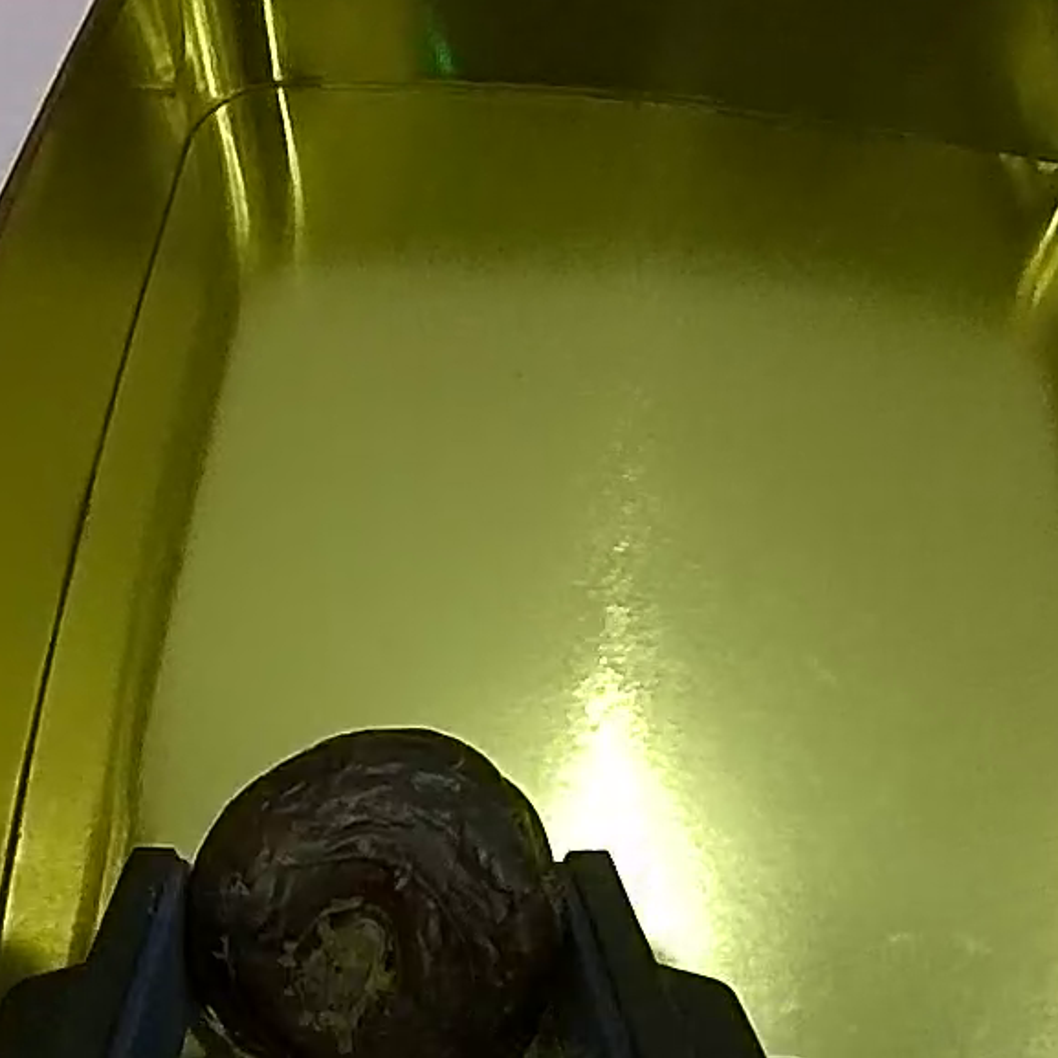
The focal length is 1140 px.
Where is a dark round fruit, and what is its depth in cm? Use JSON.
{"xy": [374, 930], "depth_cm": 9.8}
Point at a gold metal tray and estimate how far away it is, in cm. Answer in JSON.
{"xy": [813, 374], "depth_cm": 15.4}
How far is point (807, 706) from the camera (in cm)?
13.4
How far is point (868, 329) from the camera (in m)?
0.157
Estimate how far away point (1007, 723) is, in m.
0.131
